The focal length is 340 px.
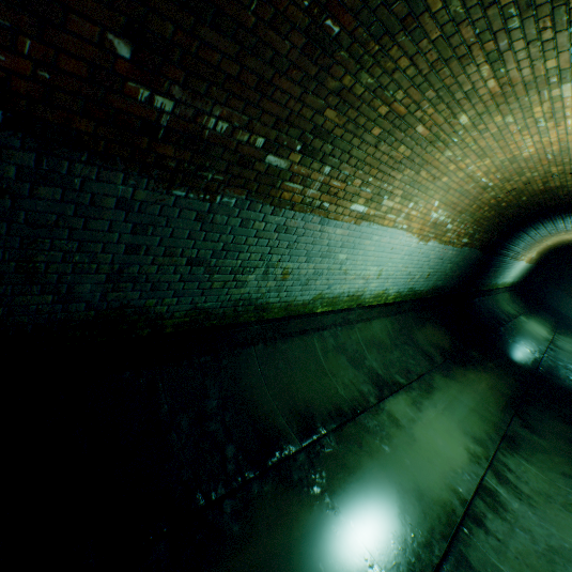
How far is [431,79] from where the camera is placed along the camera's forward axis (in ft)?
9.62

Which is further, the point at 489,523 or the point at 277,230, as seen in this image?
the point at 489,523

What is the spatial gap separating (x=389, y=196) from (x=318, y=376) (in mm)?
2712

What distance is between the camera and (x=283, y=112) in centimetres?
264

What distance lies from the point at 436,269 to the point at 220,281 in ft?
20.5

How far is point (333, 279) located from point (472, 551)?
11.6 ft

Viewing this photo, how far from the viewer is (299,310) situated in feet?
16.6

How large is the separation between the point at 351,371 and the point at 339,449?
143 cm

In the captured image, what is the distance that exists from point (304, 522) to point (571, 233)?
56.4 feet

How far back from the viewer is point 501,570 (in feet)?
11.9

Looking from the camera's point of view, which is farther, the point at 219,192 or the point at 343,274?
the point at 343,274

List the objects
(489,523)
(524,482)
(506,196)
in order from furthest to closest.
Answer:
(506,196), (524,482), (489,523)

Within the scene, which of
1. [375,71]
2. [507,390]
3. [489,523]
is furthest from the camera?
[507,390]

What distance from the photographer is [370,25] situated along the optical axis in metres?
2.26

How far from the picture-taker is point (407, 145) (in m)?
3.80

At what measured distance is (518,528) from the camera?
4223mm

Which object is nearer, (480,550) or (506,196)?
(480,550)

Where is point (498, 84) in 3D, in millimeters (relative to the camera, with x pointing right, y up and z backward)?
(2076, 1962, -3164)

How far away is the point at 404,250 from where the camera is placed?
6.07 meters

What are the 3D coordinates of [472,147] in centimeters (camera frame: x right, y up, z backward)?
(248, 185, -436)

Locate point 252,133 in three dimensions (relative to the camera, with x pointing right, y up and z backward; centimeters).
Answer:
(-25, 119, -263)

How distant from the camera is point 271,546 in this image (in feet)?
9.91

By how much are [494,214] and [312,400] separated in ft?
20.9
